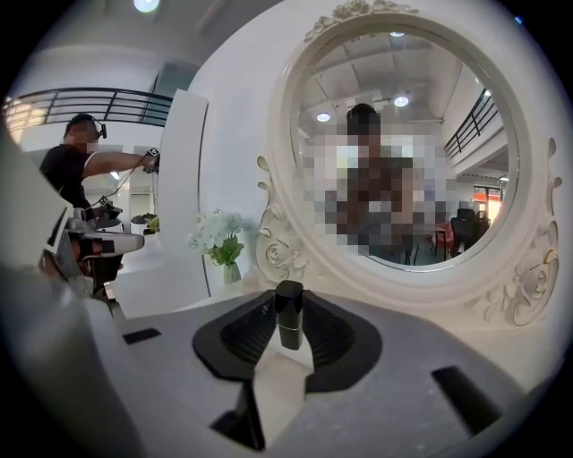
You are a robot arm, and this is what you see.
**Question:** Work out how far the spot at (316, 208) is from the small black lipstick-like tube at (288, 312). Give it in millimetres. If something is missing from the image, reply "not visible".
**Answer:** That's roughly 195 mm.

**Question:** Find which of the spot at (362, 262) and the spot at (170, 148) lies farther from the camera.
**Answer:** The spot at (170, 148) is farther.

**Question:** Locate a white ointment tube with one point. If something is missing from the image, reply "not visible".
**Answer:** not visible

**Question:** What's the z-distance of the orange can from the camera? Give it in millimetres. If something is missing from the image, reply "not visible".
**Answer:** not visible

